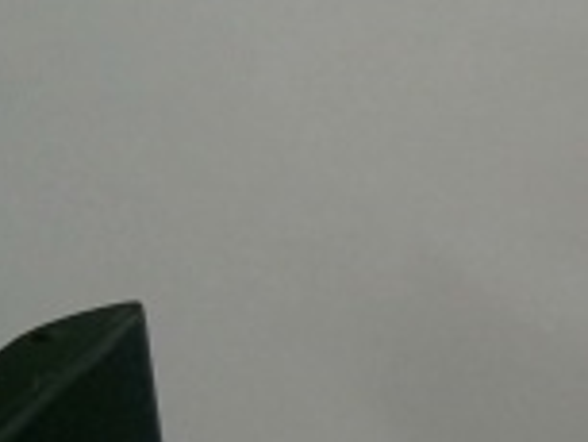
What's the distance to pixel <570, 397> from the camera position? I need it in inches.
7.3in
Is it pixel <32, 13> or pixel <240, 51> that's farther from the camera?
pixel <32, 13>
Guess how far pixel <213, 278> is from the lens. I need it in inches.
9.5in
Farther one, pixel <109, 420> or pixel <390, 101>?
pixel <390, 101>
